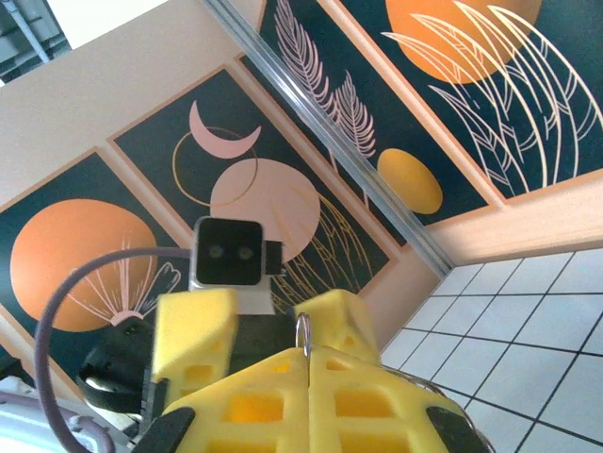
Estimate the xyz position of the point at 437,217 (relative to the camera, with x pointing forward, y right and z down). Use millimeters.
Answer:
(844, 310, -29)

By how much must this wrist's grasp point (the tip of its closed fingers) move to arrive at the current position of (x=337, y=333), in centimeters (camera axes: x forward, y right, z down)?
(5.7, 1.3, 0.7)

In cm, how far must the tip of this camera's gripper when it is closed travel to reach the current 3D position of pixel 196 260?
14.6

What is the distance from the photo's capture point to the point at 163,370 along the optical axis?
0.420ft

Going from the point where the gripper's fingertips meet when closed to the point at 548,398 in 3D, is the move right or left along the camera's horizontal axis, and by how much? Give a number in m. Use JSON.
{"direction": "right", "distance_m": 0.276}

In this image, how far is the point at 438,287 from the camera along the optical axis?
2.785ft

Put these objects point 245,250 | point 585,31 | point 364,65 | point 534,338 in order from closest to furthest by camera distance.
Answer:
point 245,250 → point 585,31 → point 534,338 → point 364,65

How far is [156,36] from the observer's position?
84.7 cm

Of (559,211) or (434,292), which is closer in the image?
(559,211)

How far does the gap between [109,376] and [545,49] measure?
0.58 meters

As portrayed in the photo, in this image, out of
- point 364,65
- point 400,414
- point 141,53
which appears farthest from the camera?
point 141,53

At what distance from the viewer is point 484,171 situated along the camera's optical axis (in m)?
0.66

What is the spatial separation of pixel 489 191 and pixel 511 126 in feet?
0.47

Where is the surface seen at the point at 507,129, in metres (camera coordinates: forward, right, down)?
(0.570, 0.318, -0.155)

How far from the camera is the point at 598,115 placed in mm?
465

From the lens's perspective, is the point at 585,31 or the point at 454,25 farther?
the point at 454,25

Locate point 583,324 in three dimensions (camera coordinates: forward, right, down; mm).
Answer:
(464, 356, 118)

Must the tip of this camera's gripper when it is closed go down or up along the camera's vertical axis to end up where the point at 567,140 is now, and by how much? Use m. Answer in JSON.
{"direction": "up", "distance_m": 0.160}

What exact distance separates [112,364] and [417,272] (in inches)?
31.01

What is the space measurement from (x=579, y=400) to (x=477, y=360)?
6.60 inches

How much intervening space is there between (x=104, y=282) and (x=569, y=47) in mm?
835

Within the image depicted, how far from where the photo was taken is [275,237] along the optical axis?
2.762 feet

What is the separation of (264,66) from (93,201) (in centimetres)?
49.3

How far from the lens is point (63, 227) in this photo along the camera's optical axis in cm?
73.1

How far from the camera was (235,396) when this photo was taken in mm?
70

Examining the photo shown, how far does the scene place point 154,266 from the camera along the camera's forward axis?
764 millimetres

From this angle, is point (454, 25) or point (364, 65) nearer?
point (454, 25)
